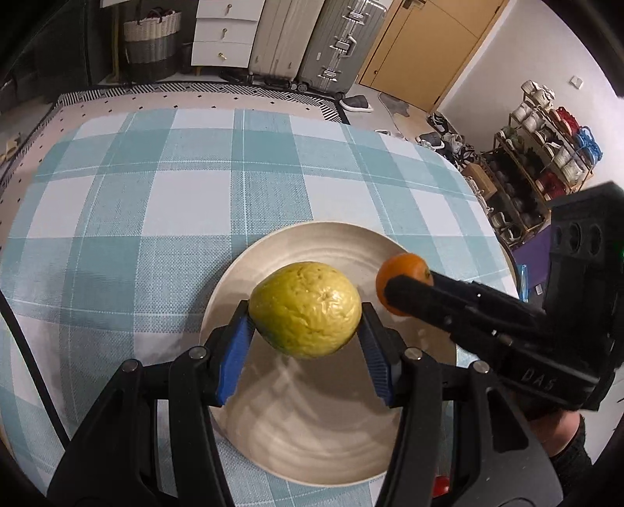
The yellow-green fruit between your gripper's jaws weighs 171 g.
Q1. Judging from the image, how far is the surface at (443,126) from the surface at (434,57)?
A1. Around 26.8 inches

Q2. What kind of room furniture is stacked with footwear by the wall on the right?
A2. A shoe rack

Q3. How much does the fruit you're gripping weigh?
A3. It weighs 171 g.

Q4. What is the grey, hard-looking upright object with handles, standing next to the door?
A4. A suitcase

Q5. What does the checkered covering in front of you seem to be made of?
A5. Woven fabric

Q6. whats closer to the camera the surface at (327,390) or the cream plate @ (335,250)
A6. The surface at (327,390)

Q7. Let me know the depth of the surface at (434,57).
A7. Around 56.0 inches

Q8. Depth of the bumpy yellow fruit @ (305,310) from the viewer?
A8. Around 3.6 inches

